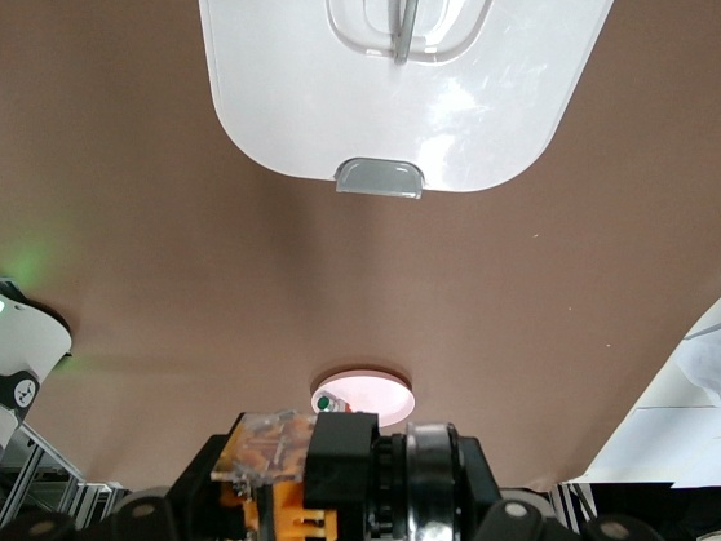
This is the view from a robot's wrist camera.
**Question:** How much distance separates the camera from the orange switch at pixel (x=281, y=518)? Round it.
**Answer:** 12 centimeters

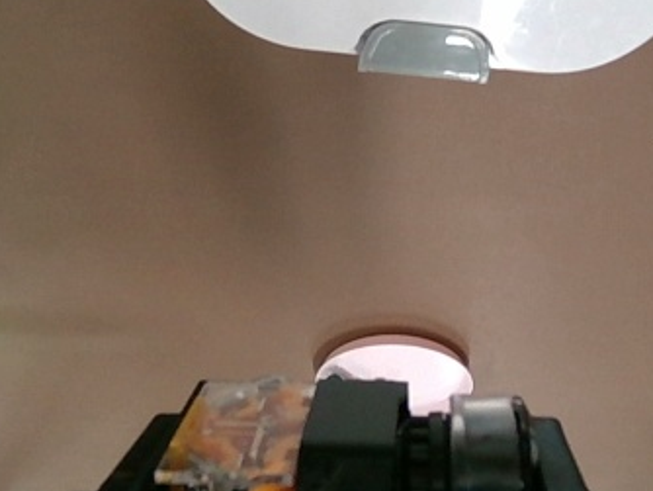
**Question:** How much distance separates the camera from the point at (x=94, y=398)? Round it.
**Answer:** 100 centimeters

